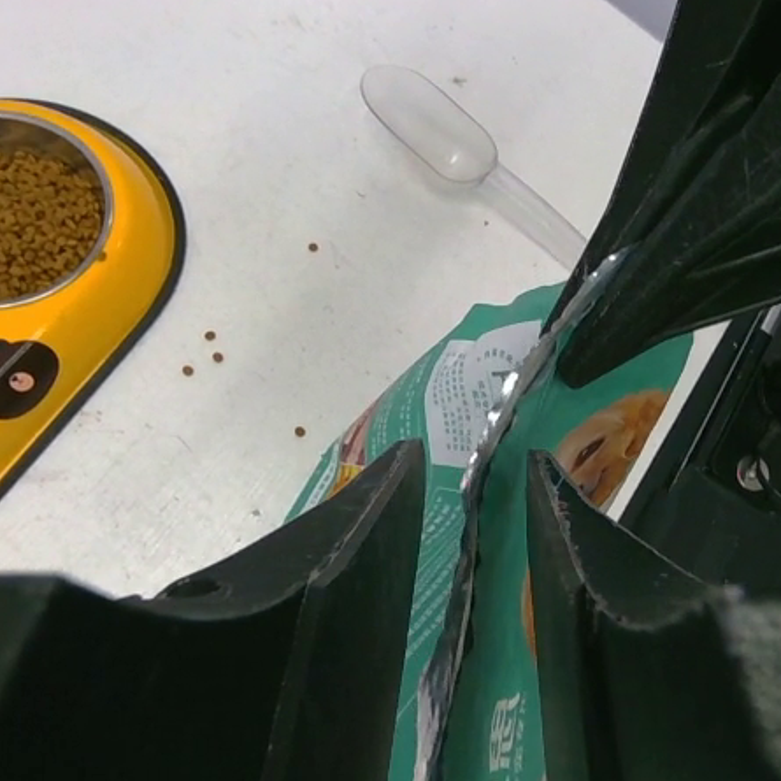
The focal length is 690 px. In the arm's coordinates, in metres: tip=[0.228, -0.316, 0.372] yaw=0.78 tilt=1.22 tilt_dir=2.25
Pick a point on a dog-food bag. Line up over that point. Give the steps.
Dog-food bag: pixel (597, 425)
Where the gripper would land: (470, 461)
Offset right in the image ≈ 0.052 m
Offset up in the image ≈ 0.026 m
Image right, in the arm's axes = (cos(yaw), sin(yaw)) = (cos(0.78), sin(0.78)) = (0.711, 0.703)
Image up, in the arm's axes = (-sin(yaw), cos(yaw)) = (-0.703, 0.711)
Move = offset right · image right + offset up · image up = 0.052 · (0.711, 0.703) + 0.026 · (-0.703, 0.711) = (0.019, 0.055) m
New position = tip + move = (0.228, -0.316) + (0.019, 0.055) = (0.247, -0.261) m
Length of the move = √(0.019² + 0.055²) = 0.058 m
Lined up to begin with (within 0.02 m)? 0.058 ≥ 0.02, so no
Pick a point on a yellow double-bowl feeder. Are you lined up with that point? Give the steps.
Yellow double-bowl feeder: pixel (60, 216)
Where the gripper would land: (470, 461)
Offset right in the image ≈ -0.210 m
Offset up in the image ≈ 0.206 m
Image right, in the arm's axes = (cos(yaw), sin(yaw)) = (cos(0.78), sin(0.78)) = (0.711, 0.703)
Image up, in the arm's axes = (-sin(yaw), cos(yaw)) = (-0.703, 0.711)
Move = offset right · image right + offset up · image up = -0.210 · (0.711, 0.703) + 0.206 · (-0.703, 0.711) = (-0.294, -0.001) m
New position = tip + move = (0.228, -0.316) + (-0.294, -0.001) = (-0.066, -0.317) m
Length of the move = √((-0.294)² + (-0.001)²) = 0.294 m
Lined up (within 0.02 m)? 0.294 ≥ 0.02, so no
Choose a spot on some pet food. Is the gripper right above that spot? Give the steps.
Pet food: pixel (20, 216)
Where the gripper would land: (470, 461)
Offset right in the image ≈ -0.232 m
Offset up in the image ≈ 0.201 m
Image right, in the arm's axes = (cos(yaw), sin(yaw)) = (cos(0.78), sin(0.78)) = (0.711, 0.703)
Image up, in the arm's axes = (-sin(yaw), cos(yaw)) = (-0.703, 0.711)
Move = offset right · image right + offset up · image up = -0.232 · (0.711, 0.703) + 0.201 · (-0.703, 0.711) = (-0.306, -0.020) m
New position = tip + move = (0.228, -0.316) + (-0.306, -0.020) = (-0.078, -0.336) m
Length of the move = √((-0.306)² + (-0.020)²) = 0.307 m
Lined up (within 0.02 m)? 0.307 ≥ 0.02, so no
